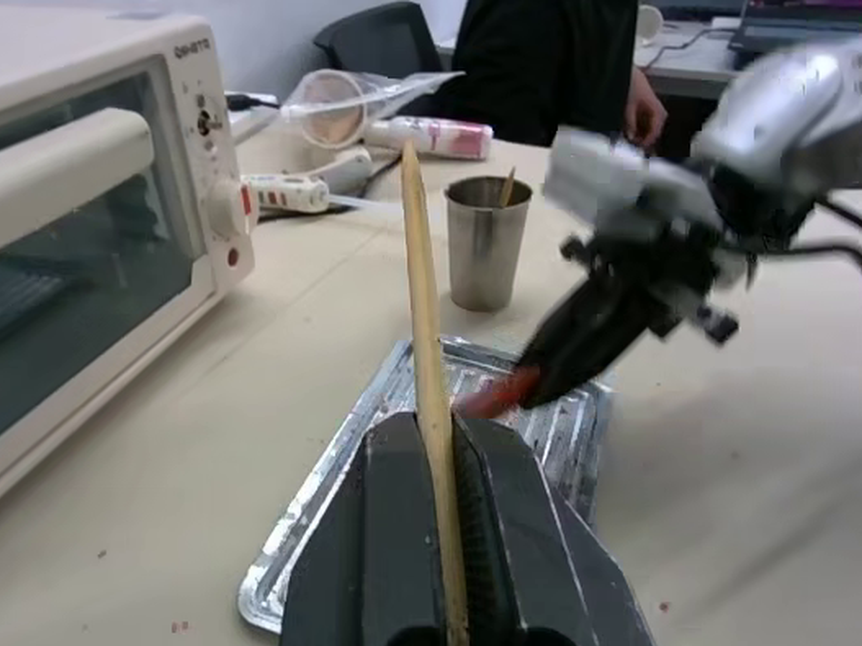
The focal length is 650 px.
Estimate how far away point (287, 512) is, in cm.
33.2
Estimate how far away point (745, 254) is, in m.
0.289
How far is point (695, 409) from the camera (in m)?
0.380
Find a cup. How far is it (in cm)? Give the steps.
Pixel: (483, 229)
Edge pixels: (488, 177), (488, 311)
Size in pixels = 311 - 177 = 134 px
Actual size ≈ 9.7 cm
Distance from the camera = focal length · actual size / size in pixels = 650 · 9.7 / 134 = 47.1 cm
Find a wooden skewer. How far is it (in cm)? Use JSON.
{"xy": [432, 401], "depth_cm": 9.5}
